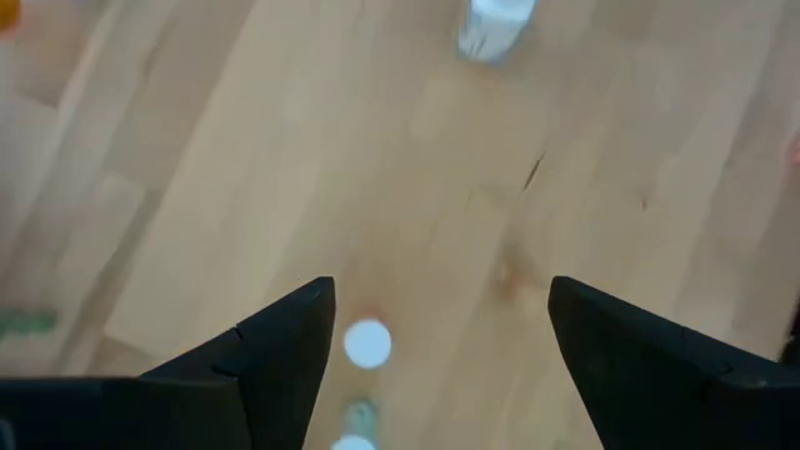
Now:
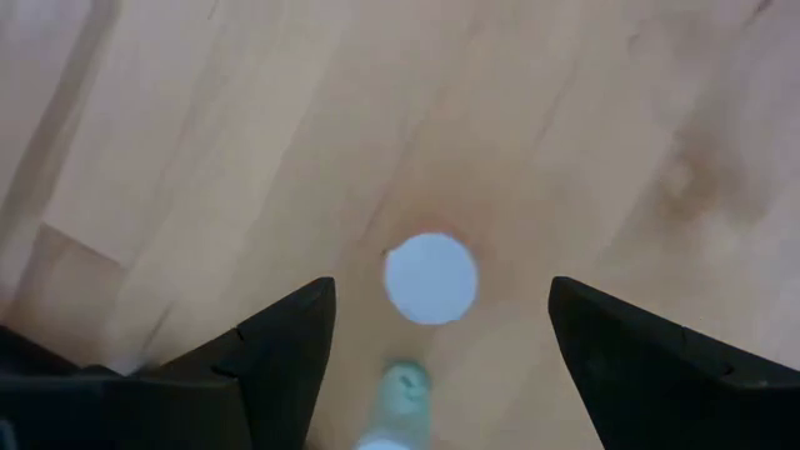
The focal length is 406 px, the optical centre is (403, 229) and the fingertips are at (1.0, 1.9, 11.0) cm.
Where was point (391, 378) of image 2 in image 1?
[351, 411]
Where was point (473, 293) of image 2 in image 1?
[391, 351]
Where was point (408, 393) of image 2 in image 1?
[363, 419]
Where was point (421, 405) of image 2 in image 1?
[372, 425]
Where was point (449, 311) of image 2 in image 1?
[378, 359]
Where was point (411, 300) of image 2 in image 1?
[358, 355]
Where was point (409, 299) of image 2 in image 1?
[356, 355]
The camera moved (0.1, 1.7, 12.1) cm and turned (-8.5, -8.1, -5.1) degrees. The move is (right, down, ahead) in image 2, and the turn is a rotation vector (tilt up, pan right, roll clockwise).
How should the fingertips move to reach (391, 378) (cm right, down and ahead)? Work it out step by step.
Same point in image 1: (351, 411)
Lens distortion: small, but the parallax is too slight for a reliable depth
Depth by eye ≈ 17.8 cm
Right of the camera = (x - centre x) · depth / focal length = (391 - 403) · 17.8 / 406 = -0.5 cm
Down from the camera = (y - centre y) · depth / focal length = (378 - 229) · 17.8 / 406 = 6.5 cm
From the fingertips = (right, down, depth) - fingertips = (-0.5, 6.5, 17.8) - (1.0, 1.9, 11.0) = (-1.5, 4.6, 6.8) cm
Between the fingers? no
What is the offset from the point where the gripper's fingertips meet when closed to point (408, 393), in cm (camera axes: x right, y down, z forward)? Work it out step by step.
Same point in image 1: (363, 419)
Lens distortion: too large to triangulate
Depth by eye ≈ 17.1 cm
Right of the camera = (x - centre x) · depth / focal length = (408 - 403) · 17.1 / 406 = 0.2 cm
Down from the camera = (y - centre y) · depth / focal length = (393 - 229) · 17.1 / 406 = 6.9 cm
From the fingertips = (right, down, depth) - fingertips = (0.2, 6.9, 17.1) - (1.0, 1.9, 11.0) = (-0.8, 5.0, 6.1) cm
Between the fingers? no
